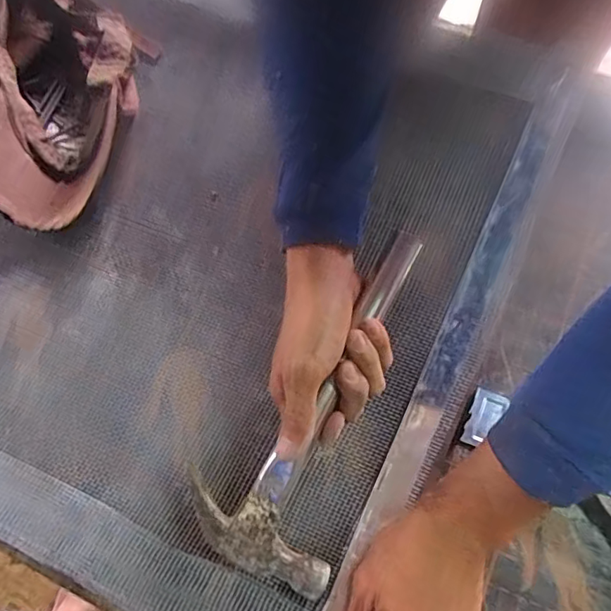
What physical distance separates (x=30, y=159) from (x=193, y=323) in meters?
0.24

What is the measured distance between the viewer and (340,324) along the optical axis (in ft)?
1.24

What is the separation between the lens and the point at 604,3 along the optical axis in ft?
1.70

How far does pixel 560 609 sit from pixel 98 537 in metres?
0.37

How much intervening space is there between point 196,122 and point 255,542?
1.401 ft

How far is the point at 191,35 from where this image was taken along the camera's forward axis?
0.60 m

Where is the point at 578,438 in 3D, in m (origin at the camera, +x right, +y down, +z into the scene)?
(0.156, 0.077, 0.304)

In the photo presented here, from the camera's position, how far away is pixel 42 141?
1.784 ft

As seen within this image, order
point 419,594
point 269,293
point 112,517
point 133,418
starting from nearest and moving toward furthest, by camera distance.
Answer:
point 419,594
point 112,517
point 133,418
point 269,293

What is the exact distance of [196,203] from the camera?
0.54m

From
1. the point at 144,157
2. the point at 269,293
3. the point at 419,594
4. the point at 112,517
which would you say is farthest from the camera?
the point at 144,157

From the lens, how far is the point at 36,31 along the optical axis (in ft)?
1.86

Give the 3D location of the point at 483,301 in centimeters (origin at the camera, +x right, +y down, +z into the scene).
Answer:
(15.6, -0.2, 47.2)

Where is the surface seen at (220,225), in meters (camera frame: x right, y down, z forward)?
(-0.086, -0.079, 0.523)

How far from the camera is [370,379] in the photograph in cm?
39.4

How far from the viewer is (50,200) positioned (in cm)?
52.2

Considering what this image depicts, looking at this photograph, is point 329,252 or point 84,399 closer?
point 329,252

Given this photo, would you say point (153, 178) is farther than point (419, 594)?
Yes

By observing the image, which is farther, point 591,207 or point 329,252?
point 591,207

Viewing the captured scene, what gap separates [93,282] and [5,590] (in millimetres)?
781

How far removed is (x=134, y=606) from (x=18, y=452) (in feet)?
0.55

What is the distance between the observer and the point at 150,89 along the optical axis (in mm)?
577

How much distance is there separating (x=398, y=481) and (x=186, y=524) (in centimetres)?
17.6
